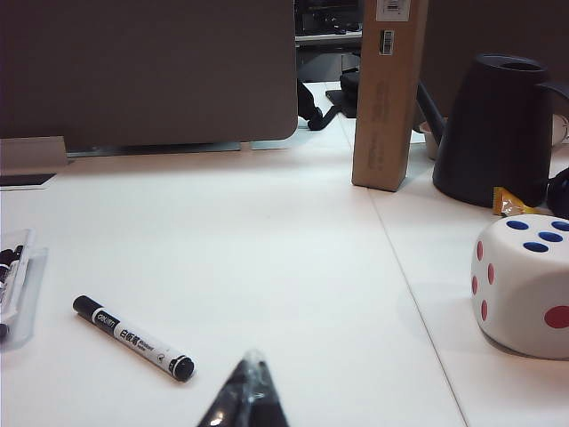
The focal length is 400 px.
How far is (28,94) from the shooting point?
69.7 centimetres

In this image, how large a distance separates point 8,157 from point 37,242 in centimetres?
34.7

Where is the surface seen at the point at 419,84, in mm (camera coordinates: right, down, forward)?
(180, -178, 563)

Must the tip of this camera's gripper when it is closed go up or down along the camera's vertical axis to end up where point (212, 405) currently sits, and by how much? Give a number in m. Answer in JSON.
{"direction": "down", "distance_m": 0.084}

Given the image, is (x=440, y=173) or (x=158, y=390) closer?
(x=158, y=390)

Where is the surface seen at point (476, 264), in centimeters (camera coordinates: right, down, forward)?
(15.3, 4.3, 33.1)

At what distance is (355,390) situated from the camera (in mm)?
273

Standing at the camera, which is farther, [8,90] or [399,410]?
[8,90]

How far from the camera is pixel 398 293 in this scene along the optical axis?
0.36 metres

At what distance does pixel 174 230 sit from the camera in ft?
1.60

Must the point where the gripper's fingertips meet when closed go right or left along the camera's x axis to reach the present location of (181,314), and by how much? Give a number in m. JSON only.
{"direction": "left", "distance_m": 0.084}

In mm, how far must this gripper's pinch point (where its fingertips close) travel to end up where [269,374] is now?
206

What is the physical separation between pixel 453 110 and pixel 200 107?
415mm

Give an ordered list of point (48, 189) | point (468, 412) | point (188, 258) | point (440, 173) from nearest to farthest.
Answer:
point (468, 412) < point (188, 258) < point (440, 173) < point (48, 189)

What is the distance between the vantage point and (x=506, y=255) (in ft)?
0.92

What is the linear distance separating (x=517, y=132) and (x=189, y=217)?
1.338 feet

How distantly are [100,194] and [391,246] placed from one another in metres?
0.43

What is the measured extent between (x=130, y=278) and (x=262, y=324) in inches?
6.03

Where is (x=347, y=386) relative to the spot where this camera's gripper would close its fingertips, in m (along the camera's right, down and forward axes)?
(0.048, 0.081, 0.180)

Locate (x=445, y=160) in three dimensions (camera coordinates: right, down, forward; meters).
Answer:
(0.207, -0.068, 0.537)

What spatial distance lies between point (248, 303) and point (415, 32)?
14.41 inches

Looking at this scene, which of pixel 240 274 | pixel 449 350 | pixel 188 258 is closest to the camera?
pixel 449 350

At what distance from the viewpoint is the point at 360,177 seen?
1.902 feet

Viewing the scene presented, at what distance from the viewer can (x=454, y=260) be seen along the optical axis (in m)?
0.41

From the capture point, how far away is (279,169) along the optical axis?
2.180ft

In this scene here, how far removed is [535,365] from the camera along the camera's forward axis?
28.5 cm

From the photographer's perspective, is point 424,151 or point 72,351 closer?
point 72,351
